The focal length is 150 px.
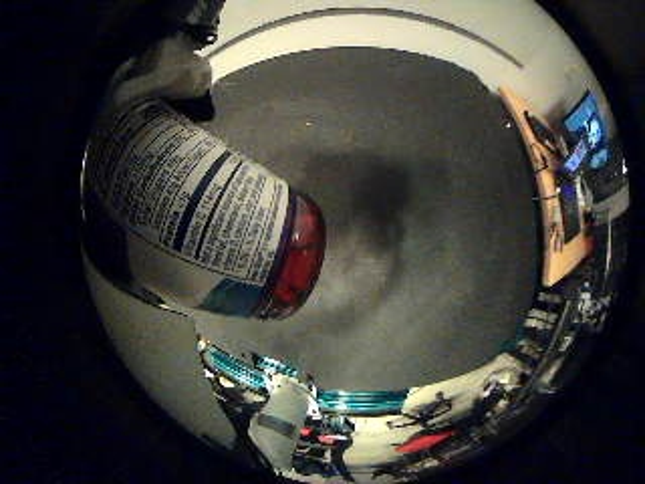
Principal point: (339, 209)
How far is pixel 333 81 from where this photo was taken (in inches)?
12.77

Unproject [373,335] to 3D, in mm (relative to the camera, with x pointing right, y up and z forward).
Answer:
(33, -193, 180)

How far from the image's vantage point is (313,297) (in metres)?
0.20

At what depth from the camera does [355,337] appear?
0.18 m

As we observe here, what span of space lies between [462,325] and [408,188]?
25.2 cm

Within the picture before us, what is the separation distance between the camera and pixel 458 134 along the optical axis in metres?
0.27

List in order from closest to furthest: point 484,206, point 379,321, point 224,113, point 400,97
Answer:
point 379,321, point 484,206, point 400,97, point 224,113

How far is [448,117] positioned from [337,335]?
46.2 cm

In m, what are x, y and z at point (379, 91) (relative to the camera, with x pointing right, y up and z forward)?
(0.066, 0.258, 0.303)

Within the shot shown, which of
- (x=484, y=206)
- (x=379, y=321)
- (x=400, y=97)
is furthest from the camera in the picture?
(x=400, y=97)

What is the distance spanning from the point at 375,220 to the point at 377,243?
0.03 m

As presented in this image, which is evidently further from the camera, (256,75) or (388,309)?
(256,75)

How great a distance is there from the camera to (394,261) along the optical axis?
21.1 centimetres

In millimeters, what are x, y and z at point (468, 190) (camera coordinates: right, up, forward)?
(209, 24, 232)

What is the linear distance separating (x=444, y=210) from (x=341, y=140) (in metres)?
0.21

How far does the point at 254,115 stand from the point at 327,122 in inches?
8.29

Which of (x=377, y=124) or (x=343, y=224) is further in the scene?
(x=377, y=124)

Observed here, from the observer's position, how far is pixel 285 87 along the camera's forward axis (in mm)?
338

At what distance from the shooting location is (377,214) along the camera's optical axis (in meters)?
0.23

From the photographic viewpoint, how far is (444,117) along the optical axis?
277 mm

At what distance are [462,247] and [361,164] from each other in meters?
0.21

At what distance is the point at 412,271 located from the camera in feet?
0.67

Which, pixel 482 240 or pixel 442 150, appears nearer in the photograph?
pixel 482 240
